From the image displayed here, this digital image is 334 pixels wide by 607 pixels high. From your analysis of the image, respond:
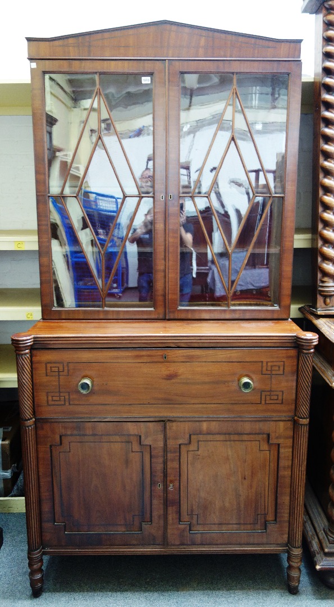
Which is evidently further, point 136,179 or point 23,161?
point 23,161

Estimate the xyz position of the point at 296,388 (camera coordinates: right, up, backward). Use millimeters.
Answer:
(403, -263, -1367)

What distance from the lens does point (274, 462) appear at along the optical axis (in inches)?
55.4

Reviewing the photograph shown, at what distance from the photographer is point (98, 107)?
1400 mm

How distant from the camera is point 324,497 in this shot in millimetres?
1549

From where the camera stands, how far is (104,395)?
138 cm

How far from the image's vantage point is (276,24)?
1854 mm

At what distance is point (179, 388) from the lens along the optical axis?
137 cm

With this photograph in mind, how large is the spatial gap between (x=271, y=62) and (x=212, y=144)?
30cm

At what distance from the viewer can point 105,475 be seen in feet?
4.64

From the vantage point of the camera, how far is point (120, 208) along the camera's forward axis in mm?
1458

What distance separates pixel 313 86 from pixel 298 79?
0.86ft

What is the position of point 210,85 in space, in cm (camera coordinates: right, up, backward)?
(14, 69, -139)

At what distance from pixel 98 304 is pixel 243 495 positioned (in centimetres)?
79

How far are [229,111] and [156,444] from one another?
1085 millimetres

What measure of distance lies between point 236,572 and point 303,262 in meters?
1.26

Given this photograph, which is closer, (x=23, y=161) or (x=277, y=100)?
(x=277, y=100)

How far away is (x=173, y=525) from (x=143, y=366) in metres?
0.54

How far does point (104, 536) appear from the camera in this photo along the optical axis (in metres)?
1.44

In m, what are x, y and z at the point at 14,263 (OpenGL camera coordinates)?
(-0.69, 0.18, -2.01)
